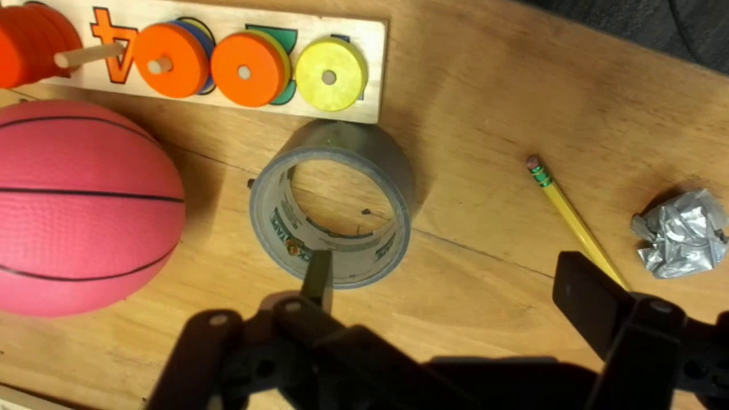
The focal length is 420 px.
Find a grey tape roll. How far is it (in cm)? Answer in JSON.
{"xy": [357, 146], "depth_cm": 21.5}
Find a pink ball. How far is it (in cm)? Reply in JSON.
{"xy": [92, 194], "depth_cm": 20.2}
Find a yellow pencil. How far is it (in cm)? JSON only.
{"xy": [550, 188], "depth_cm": 24.2}
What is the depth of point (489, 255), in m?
0.28
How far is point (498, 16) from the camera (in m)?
0.21
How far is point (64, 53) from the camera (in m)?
0.20
